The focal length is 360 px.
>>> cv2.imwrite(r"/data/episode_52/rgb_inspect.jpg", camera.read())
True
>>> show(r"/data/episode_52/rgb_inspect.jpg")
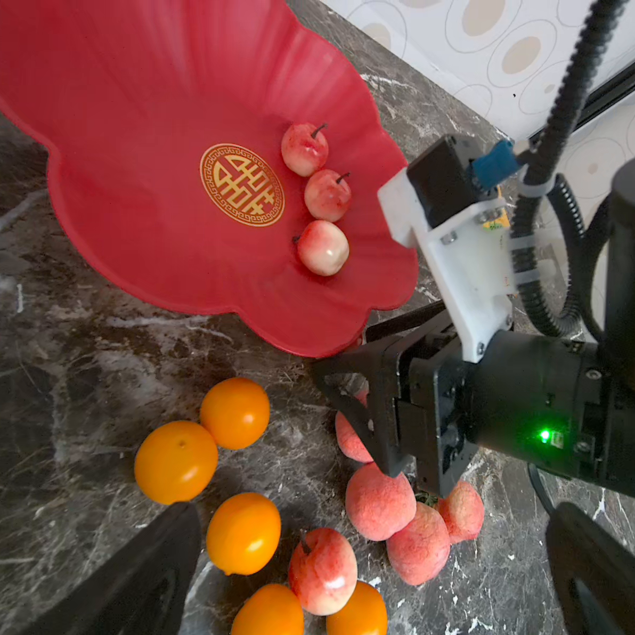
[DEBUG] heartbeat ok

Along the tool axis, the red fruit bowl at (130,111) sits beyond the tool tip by 17.6 centimeters.
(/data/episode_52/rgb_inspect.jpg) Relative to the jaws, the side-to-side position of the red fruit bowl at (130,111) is 14.0 centimeters to the left.
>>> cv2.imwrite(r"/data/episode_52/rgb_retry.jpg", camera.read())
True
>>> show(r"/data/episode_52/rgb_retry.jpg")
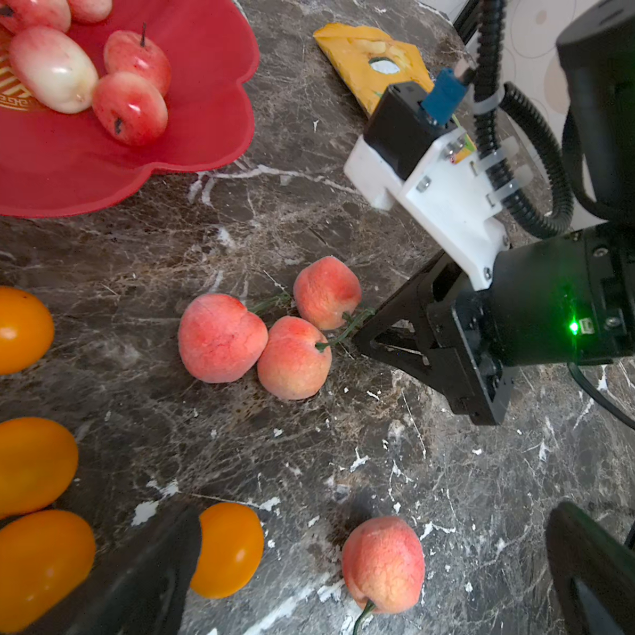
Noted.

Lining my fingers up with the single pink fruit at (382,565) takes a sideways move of 0.5 centimeters to the right.
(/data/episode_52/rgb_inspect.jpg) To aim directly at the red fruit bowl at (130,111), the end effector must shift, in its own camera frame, up.
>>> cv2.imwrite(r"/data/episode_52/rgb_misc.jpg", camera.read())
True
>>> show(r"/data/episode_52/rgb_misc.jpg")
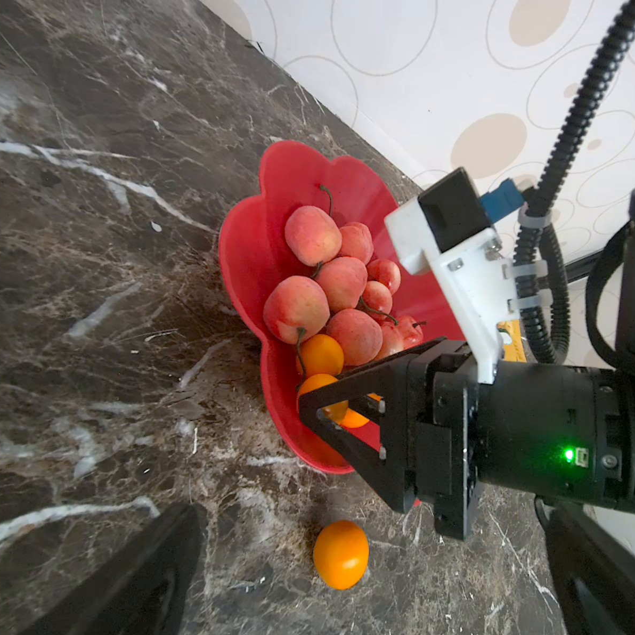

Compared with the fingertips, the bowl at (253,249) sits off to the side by 7.3 centimeters to the left.
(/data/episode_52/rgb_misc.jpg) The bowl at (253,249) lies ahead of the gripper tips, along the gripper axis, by 15.4 centimeters.
